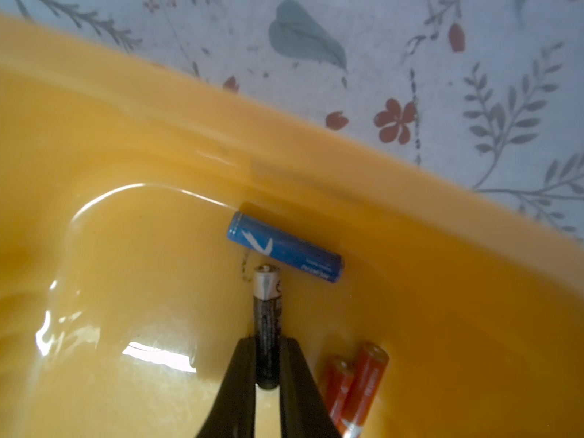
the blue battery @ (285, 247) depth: 8.8 cm
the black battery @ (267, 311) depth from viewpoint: 8.8 cm
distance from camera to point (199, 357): 9.8 cm
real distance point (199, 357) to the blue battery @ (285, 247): 5.8 cm
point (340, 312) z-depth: 10.2 cm
